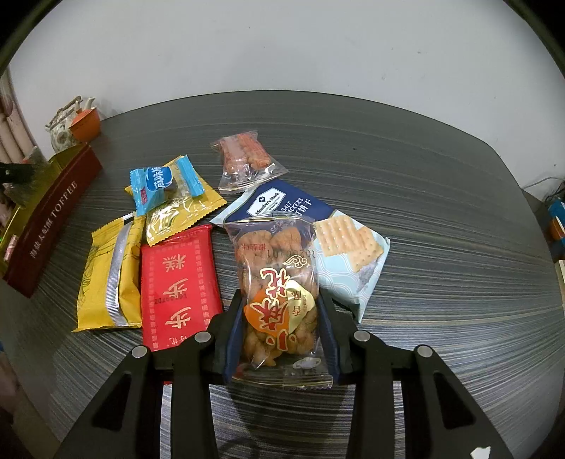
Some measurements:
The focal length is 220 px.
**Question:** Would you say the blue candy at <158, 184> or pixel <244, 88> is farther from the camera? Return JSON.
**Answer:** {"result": "pixel <244, 88>"}

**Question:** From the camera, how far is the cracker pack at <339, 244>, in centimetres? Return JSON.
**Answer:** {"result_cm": 12.8}

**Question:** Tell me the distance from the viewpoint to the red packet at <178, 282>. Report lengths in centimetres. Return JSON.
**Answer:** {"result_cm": 12.3}

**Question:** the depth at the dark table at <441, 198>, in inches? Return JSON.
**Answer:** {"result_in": 7.1}

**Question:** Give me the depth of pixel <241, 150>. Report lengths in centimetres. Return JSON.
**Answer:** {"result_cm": 18.3}

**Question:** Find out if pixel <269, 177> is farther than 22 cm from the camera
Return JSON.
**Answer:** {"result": false}

